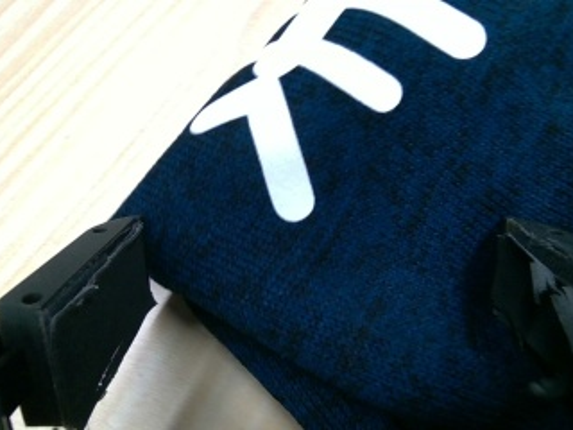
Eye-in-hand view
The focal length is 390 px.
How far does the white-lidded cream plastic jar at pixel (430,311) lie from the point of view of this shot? I don't see any white-lidded cream plastic jar in this image.
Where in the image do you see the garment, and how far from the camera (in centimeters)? (403,233), 9.5 centimetres
